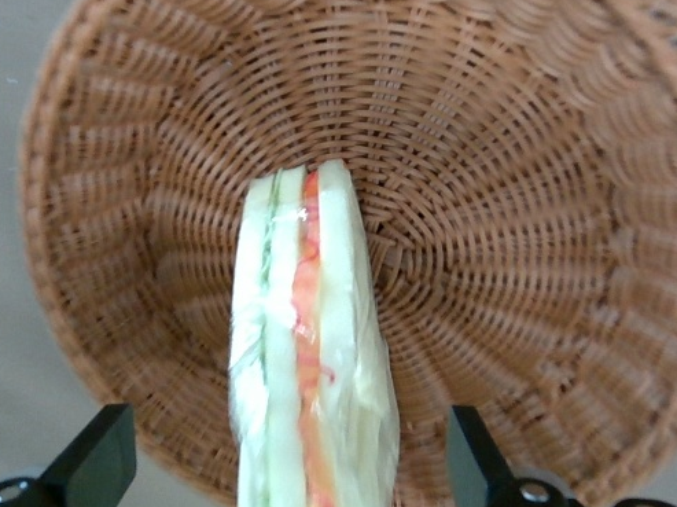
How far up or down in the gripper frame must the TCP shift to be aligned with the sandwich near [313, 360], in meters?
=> 0.006 meters up.
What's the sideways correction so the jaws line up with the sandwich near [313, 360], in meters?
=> 0.005 meters to the right.
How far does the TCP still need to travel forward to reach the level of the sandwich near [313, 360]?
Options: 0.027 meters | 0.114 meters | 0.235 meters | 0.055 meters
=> 0.027 meters
